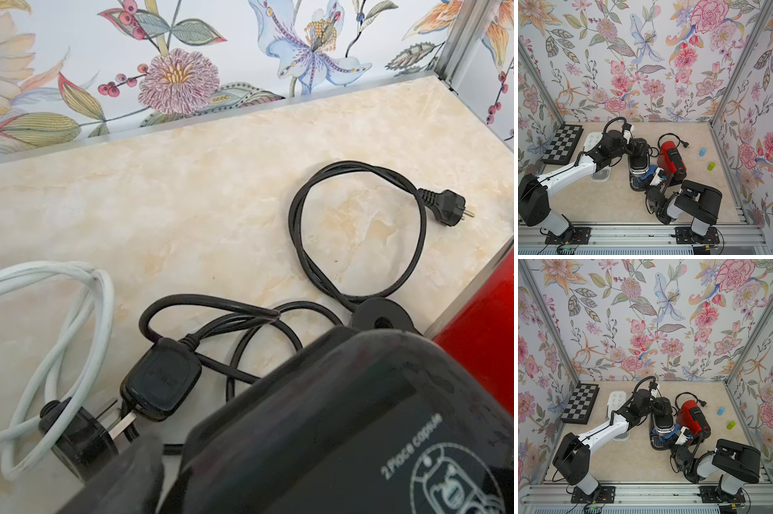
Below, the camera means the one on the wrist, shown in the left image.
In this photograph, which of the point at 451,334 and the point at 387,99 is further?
the point at 387,99

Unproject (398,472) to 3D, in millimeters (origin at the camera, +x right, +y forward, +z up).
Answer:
(31, 86, -44)

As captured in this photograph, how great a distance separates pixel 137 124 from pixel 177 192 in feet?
0.402

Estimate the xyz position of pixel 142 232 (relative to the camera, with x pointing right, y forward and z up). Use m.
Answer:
(-0.099, 0.407, 0.023)

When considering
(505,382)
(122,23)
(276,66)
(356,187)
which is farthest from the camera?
(276,66)

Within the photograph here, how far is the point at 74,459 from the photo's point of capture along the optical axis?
0.916ft

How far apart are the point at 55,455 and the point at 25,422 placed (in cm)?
2.7

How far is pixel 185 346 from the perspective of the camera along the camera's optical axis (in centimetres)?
31.7

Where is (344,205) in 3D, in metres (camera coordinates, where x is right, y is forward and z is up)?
(0.101, 0.446, 0.056)

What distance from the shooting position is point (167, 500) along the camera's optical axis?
93 mm

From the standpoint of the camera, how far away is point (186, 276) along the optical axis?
0.385 metres

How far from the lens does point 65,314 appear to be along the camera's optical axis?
36.1 centimetres

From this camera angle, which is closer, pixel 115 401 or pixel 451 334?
pixel 451 334

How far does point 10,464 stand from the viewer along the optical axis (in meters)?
0.300

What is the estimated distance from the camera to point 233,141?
0.481 meters

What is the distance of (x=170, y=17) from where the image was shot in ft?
1.384

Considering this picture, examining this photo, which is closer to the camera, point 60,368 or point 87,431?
point 87,431

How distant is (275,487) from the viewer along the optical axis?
0.089 meters

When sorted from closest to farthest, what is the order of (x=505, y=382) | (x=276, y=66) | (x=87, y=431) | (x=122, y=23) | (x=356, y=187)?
1. (x=505, y=382)
2. (x=87, y=431)
3. (x=122, y=23)
4. (x=356, y=187)
5. (x=276, y=66)

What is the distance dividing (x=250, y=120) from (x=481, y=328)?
15.09 inches

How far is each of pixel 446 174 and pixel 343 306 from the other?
0.252 metres

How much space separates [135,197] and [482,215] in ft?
1.288

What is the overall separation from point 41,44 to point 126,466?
1.342 ft
